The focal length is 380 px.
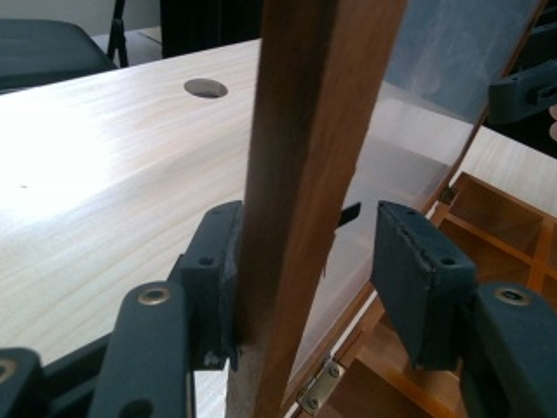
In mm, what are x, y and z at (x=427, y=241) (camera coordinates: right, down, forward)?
(31, 7, 78)

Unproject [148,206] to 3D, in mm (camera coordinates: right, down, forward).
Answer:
(-95, -2, 275)

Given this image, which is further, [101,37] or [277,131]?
[101,37]

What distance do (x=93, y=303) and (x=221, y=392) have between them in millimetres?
88

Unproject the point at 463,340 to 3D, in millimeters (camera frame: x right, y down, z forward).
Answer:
(35, 25, 71)

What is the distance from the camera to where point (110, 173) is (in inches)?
11.55

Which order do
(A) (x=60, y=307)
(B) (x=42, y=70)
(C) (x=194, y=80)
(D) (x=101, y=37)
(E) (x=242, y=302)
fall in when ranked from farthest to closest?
(D) (x=101, y=37) > (B) (x=42, y=70) > (C) (x=194, y=80) > (A) (x=60, y=307) > (E) (x=242, y=302)

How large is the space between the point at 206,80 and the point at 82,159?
201 millimetres

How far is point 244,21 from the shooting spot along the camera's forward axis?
146.9 cm

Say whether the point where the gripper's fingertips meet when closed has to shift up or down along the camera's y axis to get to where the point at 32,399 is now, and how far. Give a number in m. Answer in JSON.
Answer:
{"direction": "down", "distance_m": 0.021}

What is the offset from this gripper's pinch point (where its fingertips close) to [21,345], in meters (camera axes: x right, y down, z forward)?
(-0.136, 0.061, 0.072)

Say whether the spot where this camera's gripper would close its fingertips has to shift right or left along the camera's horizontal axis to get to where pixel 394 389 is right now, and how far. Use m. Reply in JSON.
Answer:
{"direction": "right", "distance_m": 0.040}

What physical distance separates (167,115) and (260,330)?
34.0 cm

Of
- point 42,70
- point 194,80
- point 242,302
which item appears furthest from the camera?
point 42,70

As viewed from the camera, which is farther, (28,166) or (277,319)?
(28,166)

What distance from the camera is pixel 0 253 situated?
22.1cm

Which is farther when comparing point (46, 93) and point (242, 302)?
point (46, 93)

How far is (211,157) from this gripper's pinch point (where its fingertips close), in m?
0.238

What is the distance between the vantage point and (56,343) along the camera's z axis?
190mm

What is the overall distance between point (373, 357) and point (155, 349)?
127 mm

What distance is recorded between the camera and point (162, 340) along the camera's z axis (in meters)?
0.059

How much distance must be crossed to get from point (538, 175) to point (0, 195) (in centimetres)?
52.5

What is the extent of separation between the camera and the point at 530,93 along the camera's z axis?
7.61 inches

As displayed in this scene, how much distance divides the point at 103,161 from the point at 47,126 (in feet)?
0.230

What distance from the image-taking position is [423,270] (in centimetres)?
7.2

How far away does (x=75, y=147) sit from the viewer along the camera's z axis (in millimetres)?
309

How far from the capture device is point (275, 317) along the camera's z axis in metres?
0.065
